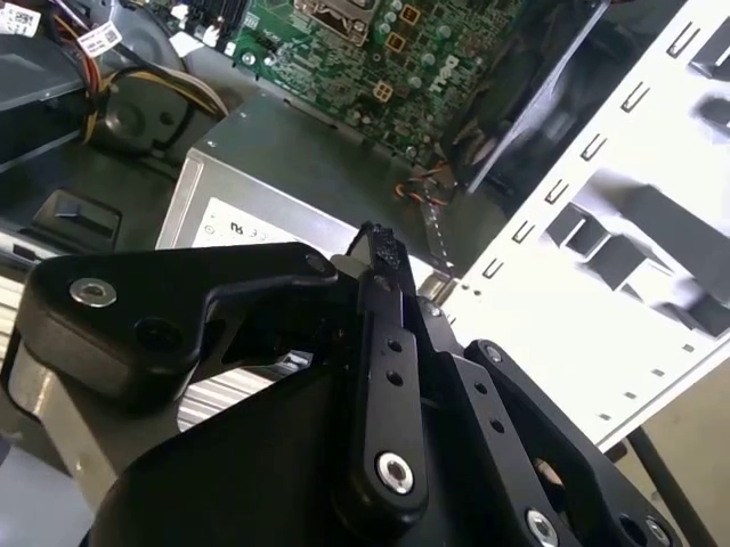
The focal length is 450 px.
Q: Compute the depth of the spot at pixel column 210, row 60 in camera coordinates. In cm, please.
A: 31.8 centimeters
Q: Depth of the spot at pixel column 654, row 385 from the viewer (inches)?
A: 19.5 inches
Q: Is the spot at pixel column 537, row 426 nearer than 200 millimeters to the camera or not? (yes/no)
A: yes
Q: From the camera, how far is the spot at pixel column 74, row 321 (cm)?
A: 6.4 centimeters
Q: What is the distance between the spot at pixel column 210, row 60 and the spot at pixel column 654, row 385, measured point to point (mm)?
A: 541 millimeters
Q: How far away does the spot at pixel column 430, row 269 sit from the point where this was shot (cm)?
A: 23.0 centimeters
